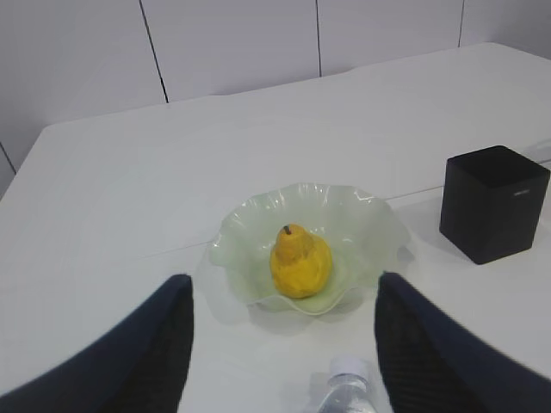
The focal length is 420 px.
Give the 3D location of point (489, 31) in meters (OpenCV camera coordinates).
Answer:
(0.584, -0.440, 1.169)

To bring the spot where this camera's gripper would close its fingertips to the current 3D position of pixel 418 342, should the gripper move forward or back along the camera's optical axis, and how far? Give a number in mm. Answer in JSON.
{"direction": "back", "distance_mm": 32}

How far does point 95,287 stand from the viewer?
0.524 metres

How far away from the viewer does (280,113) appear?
93.0 centimetres

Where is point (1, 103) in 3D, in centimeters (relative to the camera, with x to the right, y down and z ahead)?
(-63.3, -20.4, 98.3)

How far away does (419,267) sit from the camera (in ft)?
1.603

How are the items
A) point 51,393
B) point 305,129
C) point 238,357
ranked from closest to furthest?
point 51,393, point 238,357, point 305,129

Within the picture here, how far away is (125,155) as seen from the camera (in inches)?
32.93

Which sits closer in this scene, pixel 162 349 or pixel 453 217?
pixel 162 349

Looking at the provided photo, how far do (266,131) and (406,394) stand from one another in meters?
0.780

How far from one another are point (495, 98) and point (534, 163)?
467 mm

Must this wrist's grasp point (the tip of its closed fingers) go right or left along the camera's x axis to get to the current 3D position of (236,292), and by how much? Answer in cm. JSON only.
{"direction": "left", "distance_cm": 4.2}

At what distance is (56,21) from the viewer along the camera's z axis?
3.021 ft

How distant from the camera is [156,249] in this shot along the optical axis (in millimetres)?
572

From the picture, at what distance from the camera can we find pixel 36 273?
0.561 m

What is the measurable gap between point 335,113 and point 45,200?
1.880 ft

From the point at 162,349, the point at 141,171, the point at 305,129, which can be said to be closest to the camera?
the point at 162,349

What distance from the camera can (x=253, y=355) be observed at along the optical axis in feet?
1.357

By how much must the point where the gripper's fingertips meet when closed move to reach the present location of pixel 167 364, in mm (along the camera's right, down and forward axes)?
(-27, 7, -24)

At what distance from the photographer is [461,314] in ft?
1.400

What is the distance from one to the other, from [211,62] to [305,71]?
0.802 feet

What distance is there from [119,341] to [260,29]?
3.396 feet

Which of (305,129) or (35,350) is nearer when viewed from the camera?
(35,350)

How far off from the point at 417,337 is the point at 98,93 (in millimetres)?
1069

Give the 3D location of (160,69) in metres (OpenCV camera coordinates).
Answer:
(-0.278, -0.296, 1.023)

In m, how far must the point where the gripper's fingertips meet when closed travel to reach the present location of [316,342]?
0.322
